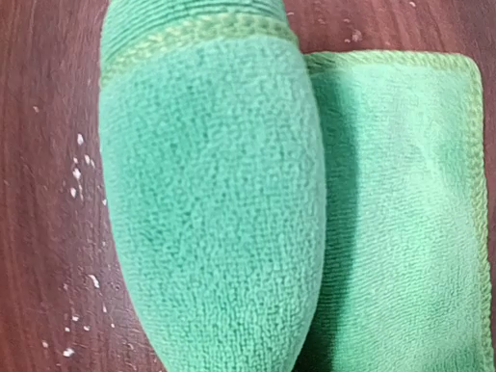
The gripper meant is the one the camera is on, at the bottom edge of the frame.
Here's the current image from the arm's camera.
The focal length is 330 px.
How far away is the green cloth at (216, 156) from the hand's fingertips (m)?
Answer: 0.070
